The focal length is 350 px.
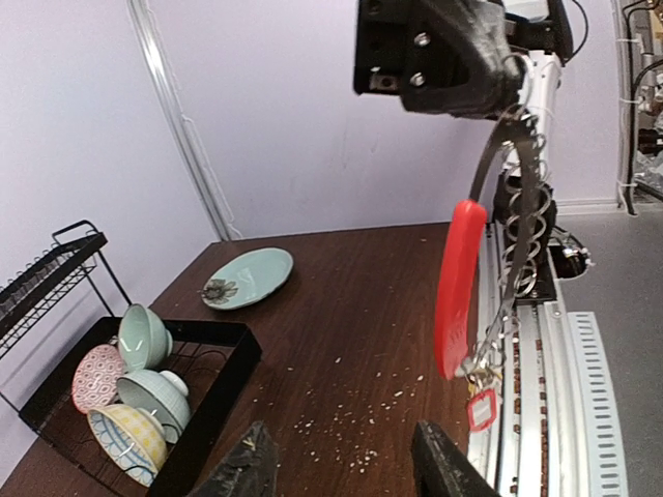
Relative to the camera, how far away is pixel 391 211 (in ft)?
2.554

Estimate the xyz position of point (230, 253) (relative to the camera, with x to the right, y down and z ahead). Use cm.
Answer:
(-27.7, -1.4, 84.1)

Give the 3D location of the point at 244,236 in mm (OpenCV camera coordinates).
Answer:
(-278, -64, 976)

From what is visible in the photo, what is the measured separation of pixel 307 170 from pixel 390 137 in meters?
0.214

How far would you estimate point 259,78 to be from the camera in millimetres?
694

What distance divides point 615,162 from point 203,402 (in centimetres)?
81.1

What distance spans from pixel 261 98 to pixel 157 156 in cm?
30.3

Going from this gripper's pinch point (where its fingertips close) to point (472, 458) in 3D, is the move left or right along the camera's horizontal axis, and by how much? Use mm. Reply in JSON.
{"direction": "right", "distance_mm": 129}

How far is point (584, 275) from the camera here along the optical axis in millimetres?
440

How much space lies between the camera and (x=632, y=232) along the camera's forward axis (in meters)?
0.479

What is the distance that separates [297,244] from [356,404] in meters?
0.458

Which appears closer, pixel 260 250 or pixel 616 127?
pixel 616 127

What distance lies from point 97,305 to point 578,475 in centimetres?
83.3

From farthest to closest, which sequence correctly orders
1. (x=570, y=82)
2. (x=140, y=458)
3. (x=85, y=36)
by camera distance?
1. (x=85, y=36)
2. (x=570, y=82)
3. (x=140, y=458)

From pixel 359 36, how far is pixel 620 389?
0.414 meters

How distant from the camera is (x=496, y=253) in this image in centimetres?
56.7

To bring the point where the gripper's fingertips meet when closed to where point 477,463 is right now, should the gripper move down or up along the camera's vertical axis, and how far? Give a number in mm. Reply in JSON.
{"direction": "down", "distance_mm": 148}

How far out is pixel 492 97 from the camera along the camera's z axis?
10.5 cm

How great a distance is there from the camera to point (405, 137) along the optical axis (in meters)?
0.671

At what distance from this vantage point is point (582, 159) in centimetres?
55.8

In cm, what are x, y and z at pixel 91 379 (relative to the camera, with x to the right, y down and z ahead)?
(-40.2, 19.4, 43.8)

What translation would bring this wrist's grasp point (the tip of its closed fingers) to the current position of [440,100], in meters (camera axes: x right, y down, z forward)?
(0.043, -0.122, 0.045)

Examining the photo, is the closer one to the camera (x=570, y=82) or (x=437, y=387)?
(x=437, y=387)

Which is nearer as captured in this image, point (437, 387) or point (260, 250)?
point (437, 387)

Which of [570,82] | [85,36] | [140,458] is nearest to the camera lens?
[140,458]

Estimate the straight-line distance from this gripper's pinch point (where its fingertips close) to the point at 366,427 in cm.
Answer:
29.6

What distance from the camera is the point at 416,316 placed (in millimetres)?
488
